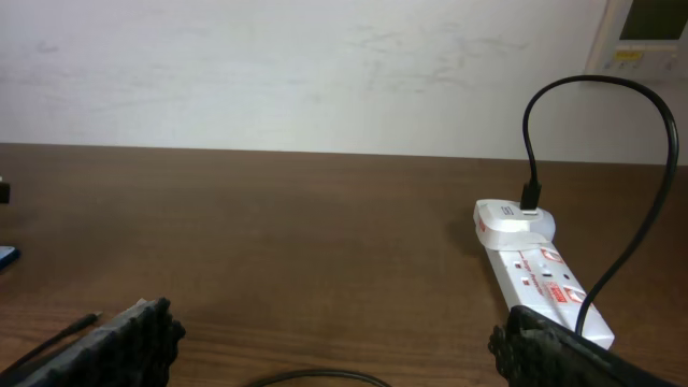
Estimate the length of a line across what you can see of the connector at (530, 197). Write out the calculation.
True size: about 3.3 cm
Edge pixels: (527, 211), (534, 180)
Size in pixels = sqrt((534 - 527)^2 + (211 - 180)^2) = 32 px
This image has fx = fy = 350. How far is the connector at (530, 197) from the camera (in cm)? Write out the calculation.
Depth = focal length * true size / size in pixels = 350 * 3.3 / 32 = 36.1 cm
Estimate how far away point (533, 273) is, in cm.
32.2
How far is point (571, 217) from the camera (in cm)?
45.0
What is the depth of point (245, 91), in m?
0.59
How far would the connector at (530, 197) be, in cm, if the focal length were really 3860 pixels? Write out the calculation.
Depth = focal length * true size / size in pixels = 3860 * 3.3 / 32 = 398.1 cm
